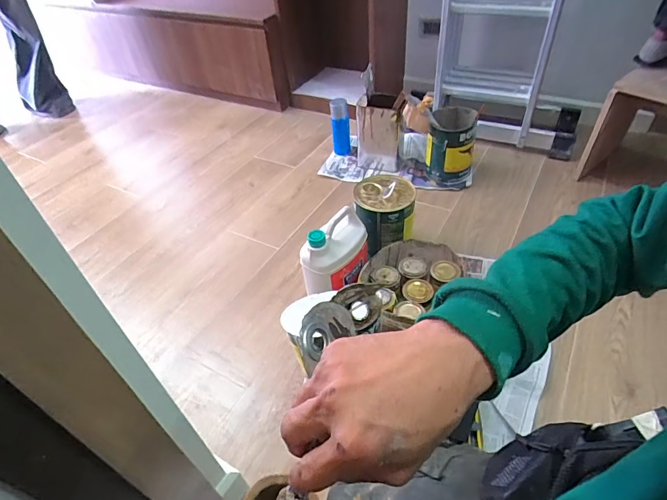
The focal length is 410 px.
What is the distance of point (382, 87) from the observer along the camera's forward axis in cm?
228.0

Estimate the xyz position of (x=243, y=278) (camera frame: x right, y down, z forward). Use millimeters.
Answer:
(-265, 84, 1210)

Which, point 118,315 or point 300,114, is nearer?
point 118,315

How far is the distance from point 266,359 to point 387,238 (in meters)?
0.445

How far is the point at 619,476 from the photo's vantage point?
331mm

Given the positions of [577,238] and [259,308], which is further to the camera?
[259,308]

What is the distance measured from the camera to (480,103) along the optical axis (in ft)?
5.445

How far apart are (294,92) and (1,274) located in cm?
183.7

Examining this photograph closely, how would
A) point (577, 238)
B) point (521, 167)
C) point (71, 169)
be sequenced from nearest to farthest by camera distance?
1. point (577, 238)
2. point (521, 167)
3. point (71, 169)

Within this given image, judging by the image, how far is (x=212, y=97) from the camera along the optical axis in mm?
2119

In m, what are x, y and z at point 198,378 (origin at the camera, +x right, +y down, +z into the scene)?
(-0.312, 0.297, 0.955)

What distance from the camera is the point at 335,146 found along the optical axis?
5.369 feet

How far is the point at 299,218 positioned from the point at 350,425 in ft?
4.048

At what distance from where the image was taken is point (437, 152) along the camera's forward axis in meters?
1.420

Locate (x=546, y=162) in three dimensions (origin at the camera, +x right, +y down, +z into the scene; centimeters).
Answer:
(79.7, -32.8, 154.1)

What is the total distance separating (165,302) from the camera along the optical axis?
1.172 meters

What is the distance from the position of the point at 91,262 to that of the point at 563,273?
1.331 meters

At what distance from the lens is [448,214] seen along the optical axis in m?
1.334

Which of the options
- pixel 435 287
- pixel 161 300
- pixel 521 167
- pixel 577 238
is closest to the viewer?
pixel 577 238

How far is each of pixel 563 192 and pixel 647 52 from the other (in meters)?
0.499

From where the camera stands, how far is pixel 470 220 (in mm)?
1331

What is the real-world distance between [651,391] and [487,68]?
151.0cm

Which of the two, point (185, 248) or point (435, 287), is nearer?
point (435, 287)
